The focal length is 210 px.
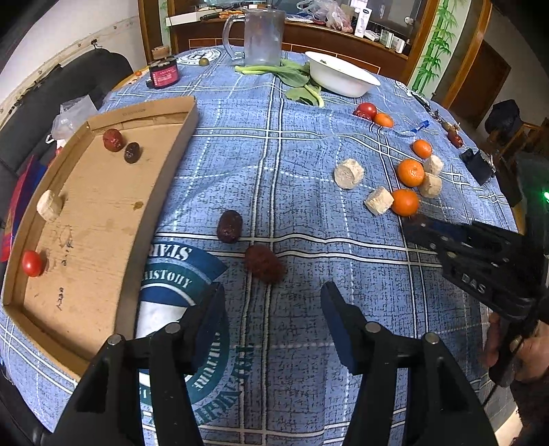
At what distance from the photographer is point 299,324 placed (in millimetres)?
140

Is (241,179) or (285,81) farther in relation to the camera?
(285,81)

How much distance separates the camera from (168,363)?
0.05 metres

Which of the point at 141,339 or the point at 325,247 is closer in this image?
the point at 141,339

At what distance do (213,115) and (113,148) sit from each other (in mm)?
144

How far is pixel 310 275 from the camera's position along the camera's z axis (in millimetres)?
158

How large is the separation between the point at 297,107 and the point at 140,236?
0.25m

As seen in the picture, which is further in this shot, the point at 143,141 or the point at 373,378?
the point at 143,141

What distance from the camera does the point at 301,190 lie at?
0.20 meters

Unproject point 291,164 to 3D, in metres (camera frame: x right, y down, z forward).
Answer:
(0.018, -0.066, 0.200)

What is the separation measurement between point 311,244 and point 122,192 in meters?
0.20

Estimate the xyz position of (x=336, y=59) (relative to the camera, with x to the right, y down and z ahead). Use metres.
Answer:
(0.133, -0.365, 0.323)

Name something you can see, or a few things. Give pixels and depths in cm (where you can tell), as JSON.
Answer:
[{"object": "cherry tomato", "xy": [32, 263]}, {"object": "red date", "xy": [264, 262], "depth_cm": 14.4}, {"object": "clear jug", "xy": [262, 33]}, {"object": "cardboard tray", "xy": [96, 205], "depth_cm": 16.6}, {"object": "white bowl", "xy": [343, 73], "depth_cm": 25.6}, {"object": "darker date", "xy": [229, 226], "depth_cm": 15.8}]

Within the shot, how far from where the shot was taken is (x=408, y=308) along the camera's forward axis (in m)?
0.15

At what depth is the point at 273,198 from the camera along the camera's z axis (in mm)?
190

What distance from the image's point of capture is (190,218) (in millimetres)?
171

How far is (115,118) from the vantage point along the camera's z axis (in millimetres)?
209

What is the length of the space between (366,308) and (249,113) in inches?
10.46
